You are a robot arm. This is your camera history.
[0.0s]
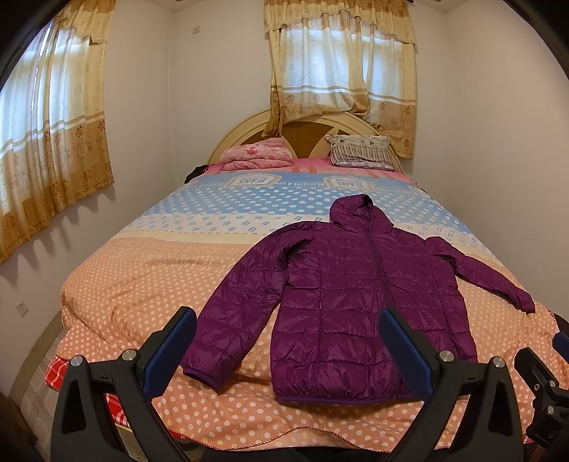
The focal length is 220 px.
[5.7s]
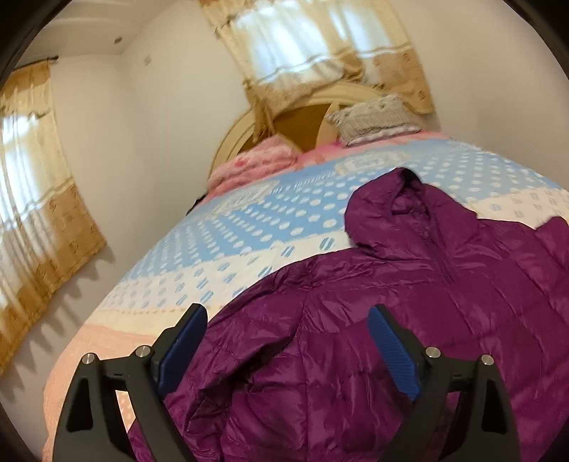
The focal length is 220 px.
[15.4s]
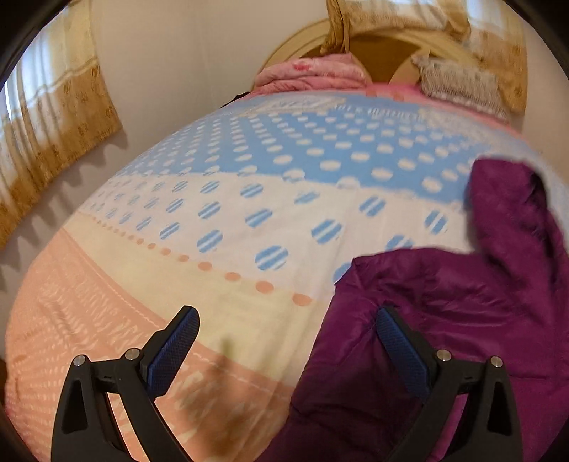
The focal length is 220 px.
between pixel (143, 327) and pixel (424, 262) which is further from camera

Pixel (143, 327).

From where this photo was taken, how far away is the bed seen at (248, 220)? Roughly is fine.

Around 22 centimetres.

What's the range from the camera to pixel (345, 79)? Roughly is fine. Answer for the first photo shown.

I'd estimate 146 centimetres.

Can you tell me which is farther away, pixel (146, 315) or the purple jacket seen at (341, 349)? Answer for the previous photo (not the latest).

Pixel (146, 315) is further away.

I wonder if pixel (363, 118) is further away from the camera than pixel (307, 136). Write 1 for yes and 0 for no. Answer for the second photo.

0

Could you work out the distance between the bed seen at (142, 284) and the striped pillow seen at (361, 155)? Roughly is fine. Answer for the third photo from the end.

Roughly 172 centimetres.

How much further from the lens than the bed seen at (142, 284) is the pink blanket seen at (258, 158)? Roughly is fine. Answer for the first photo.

The gap is 106 centimetres.

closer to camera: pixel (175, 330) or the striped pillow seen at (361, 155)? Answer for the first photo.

Pixel (175, 330) is the nearer one.

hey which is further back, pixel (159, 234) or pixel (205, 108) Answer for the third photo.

Looks like pixel (205, 108).

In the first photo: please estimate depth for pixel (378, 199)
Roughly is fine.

Depth: 98 centimetres.

